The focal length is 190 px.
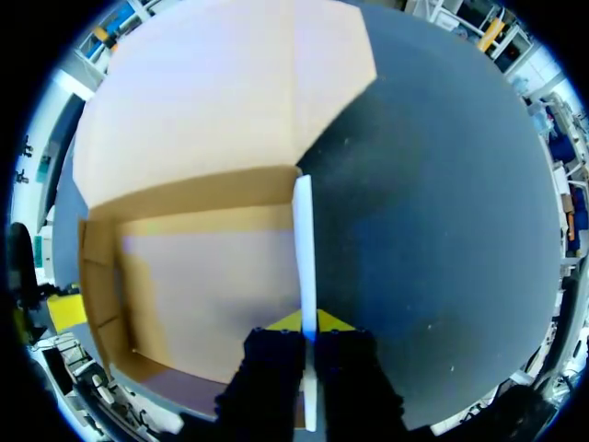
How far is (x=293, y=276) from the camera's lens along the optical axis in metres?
0.113

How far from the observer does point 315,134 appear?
4.67 inches

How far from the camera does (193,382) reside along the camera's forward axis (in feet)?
0.344

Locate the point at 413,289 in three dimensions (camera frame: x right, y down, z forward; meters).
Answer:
(0.070, 0.035, 0.110)

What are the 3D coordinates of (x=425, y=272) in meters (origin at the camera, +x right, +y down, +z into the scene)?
(0.079, 0.024, 0.110)

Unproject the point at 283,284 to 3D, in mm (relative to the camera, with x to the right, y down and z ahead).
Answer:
(-14, 28, 113)

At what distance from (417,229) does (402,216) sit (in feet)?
0.045

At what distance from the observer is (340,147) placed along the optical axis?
0.118 metres

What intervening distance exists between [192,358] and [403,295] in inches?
6.47

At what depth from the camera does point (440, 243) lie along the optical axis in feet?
0.365

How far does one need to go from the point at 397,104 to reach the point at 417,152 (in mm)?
48

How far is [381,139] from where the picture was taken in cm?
11.7

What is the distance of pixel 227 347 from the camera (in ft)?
0.364

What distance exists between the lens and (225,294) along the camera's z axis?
0.372 ft

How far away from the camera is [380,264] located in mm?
112

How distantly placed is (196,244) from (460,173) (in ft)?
0.681

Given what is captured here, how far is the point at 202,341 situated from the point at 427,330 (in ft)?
0.540

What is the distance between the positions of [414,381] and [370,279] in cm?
10.3
